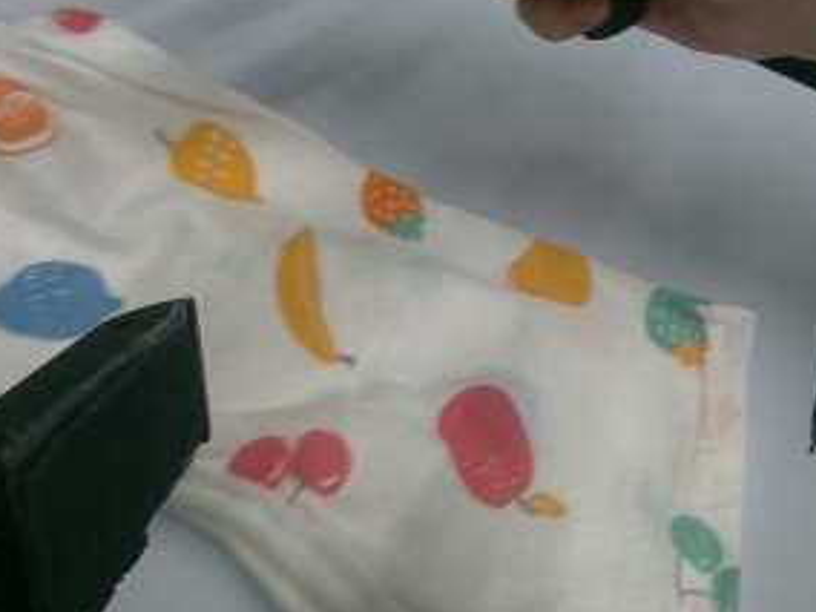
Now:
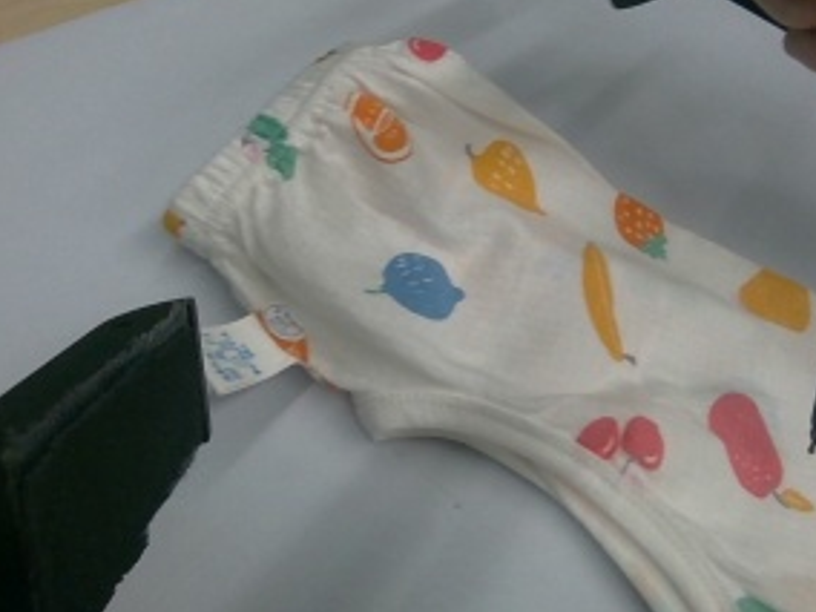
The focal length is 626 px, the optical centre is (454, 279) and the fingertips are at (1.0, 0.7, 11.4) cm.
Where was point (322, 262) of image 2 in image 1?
out of view
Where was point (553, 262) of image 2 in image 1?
[238, 255]
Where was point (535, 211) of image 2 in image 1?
[247, 199]
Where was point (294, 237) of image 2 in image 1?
out of view
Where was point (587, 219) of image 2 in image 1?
[321, 204]
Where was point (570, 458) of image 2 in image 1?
[221, 492]
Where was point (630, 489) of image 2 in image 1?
[299, 522]
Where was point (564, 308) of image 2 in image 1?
[246, 309]
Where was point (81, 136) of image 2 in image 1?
out of view
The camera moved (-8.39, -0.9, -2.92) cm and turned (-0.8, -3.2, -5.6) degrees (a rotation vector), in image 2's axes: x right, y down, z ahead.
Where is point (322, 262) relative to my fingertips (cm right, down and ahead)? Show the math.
In image 1: out of view, so can't triangulate
Depth ≈ 18.8 cm
Right of the camera = (x − centre x) × depth ÷ focal length = (322 − 454) × 18.8 ÷ 626 = -4.0 cm
Down from the camera = (y − centre y) × depth ÷ focal length = (262 − 279) × 18.8 ÷ 626 = -0.5 cm
From the fingertips = (right, down, depth) − fingertips = (-4.0, -0.5, 18.8) − (1.0, 0.7, 11.4) = (-5.0, -1.2, 7.4) cm
Between the fingers? no
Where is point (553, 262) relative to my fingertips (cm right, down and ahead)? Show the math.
In image 1: (238, 255)
Lens distortion: small
Without the rotation = (238, 255) rotated by (0.8, 3.2, 5.6) degrees = (280, 228)
Disparity in x = 280 − 553 = -273 px
Pixels from centre = 280 − 454 = -174 px
Depth = (focal length × move right − pixels from centre × move ahead) ÷ disparity = (626 × (-8.39) − (-174) × (-2.92)) ÷ (-273) = (-5252.14 − 508.08) ÷ (-273) = -5760.22 ÷ (-273) = 21.1 cm
Right of the camera = (x − centre x) × depth ÷ focal length = (553 − 454) × 21.1 ÷ 626 = 3.3 cm
Down from the camera = (y − centre y) × depth ÷ focal length = (262 − 279) × 21.1 ÷ 626 = -0.6 cm
From the fingertips = (right, down, depth) − fingertips = (3.3, -0.6, 21.1) − (1.0, 0.7, 11.4) = (2.3, -1.3, 9.7) cm
Between the fingers? no
